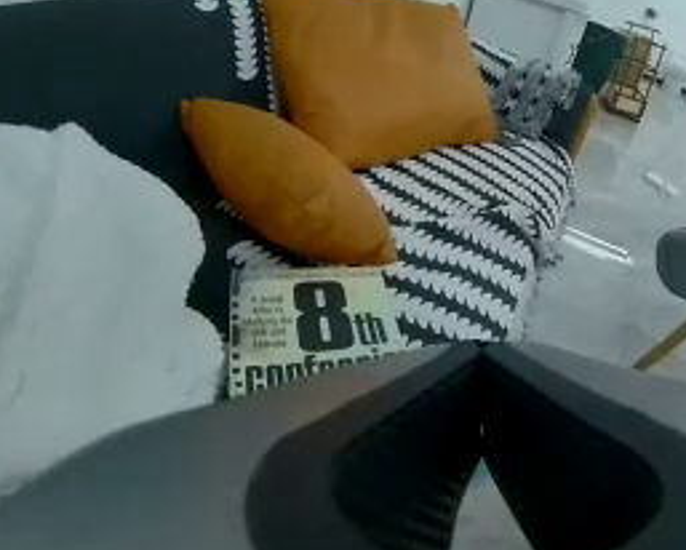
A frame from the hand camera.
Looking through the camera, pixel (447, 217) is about 61.6 cm away.
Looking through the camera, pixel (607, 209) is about 144.5 cm away.
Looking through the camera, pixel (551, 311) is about 103.1 cm away.
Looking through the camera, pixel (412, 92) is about 70.1 cm away.
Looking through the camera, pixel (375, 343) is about 42.4 cm away.
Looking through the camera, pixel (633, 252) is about 123.5 cm away.
